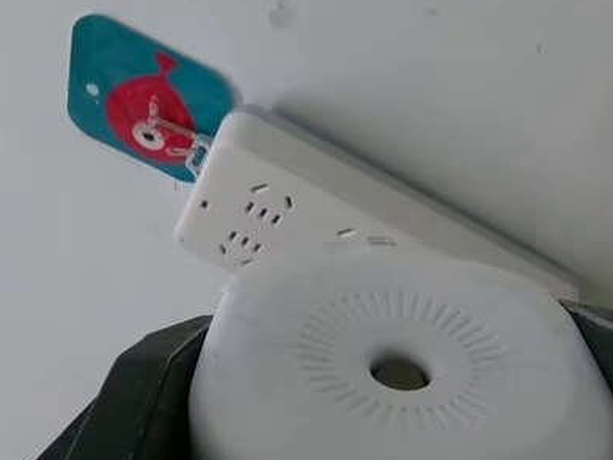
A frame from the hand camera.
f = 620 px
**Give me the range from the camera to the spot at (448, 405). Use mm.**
73 mm

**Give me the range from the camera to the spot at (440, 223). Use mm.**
257 mm

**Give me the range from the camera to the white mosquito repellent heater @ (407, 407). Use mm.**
73 mm

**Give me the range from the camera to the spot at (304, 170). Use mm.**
251 mm

